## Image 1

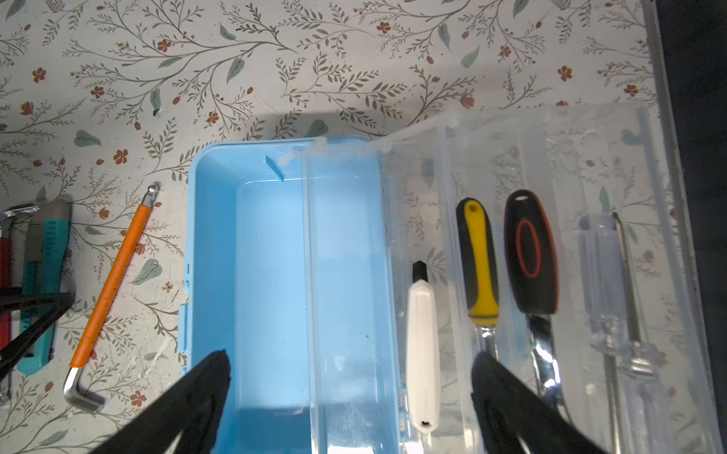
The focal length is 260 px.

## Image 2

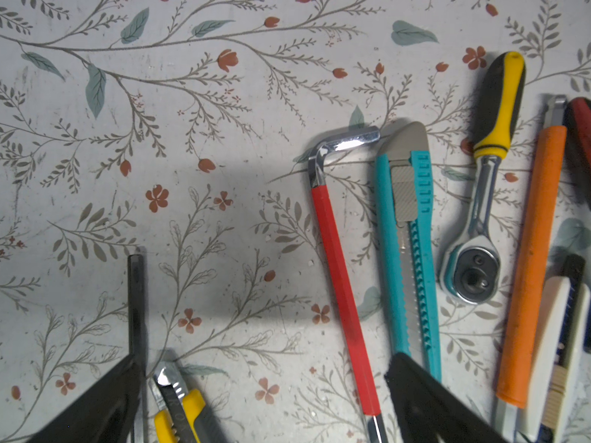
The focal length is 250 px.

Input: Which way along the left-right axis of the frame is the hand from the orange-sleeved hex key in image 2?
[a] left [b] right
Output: a
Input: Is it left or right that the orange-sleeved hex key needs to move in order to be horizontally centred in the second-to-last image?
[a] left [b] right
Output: b
